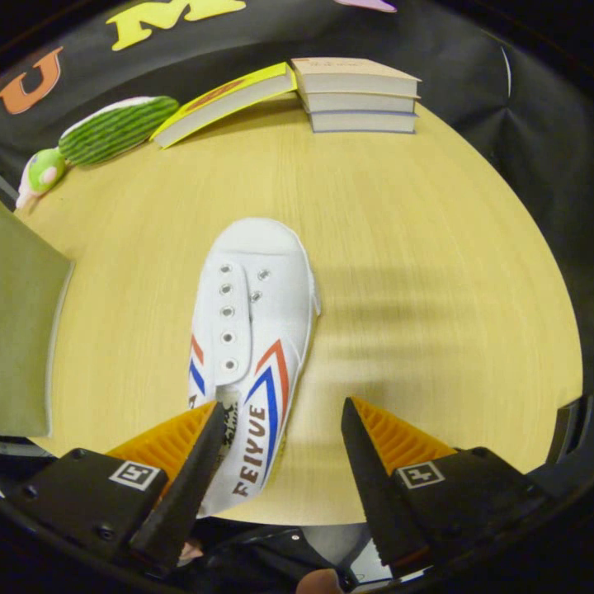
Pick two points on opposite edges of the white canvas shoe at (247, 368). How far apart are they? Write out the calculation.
Physical span ≈ 7.1 cm
Endpoints: (189, 358), (300, 378)
Span in pixels = √((300 − 189)² + (378 − 358)²) = 113 px
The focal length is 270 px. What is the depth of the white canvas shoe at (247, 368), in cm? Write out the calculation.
Depth = focal length × physical span / span in pixels = 270 × 7.1 / 113 = 17.0 cm
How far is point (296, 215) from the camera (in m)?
0.254
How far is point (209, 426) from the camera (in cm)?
11.7
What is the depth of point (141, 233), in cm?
28.5
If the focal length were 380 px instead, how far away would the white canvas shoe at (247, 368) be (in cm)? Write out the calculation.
Depth = focal length × physical span / span in pixels = 380 × 7.1 / 113 = 23.9 cm
